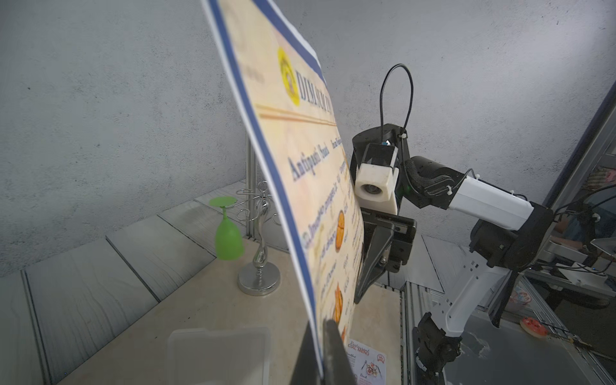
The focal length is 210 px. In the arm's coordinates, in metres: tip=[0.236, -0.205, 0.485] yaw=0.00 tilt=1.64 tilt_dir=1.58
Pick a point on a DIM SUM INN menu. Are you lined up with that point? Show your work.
DIM SUM INN menu: at (272, 67)
Where the gripper would land if lowered straight down: (315, 325)
Gap right in the image ≈ -0.024 m
Gap up in the image ≈ 0.013 m
Image right, in the arm's axes = (cos(yaw), sin(yaw)) = (cos(0.00), sin(0.00)) = (1.000, 0.000)
Image up, in the arm's axes = (-sin(yaw), cos(yaw)) = (0.000, 1.000)
Move = gap right × image right + gap up × image up = -0.024 × (1.000, 0.000) + 0.013 × (0.000, 1.000) = (-0.024, 0.013) m
Target = tip + move = (0.236, -0.205) + (-0.024, 0.013) = (0.212, -0.192) m
Distance to move = √((-0.024)² + 0.013²) = 0.027 m
Lined up (within 0.02 m)? 0.027 ≥ 0.02, so no
